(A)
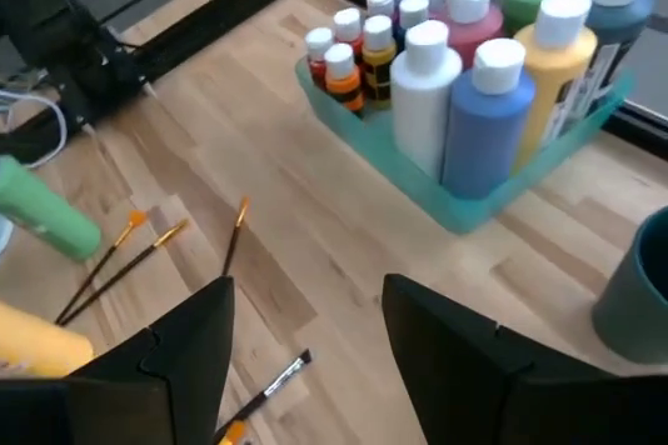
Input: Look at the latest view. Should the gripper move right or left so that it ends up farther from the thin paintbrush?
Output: right
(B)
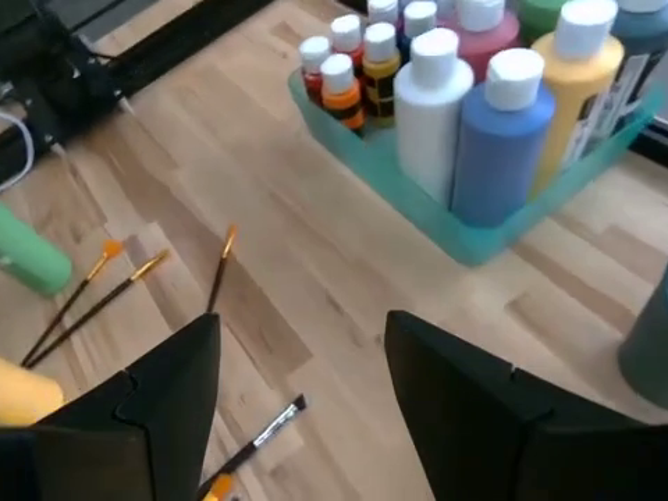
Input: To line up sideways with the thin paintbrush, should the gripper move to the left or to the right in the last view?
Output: left
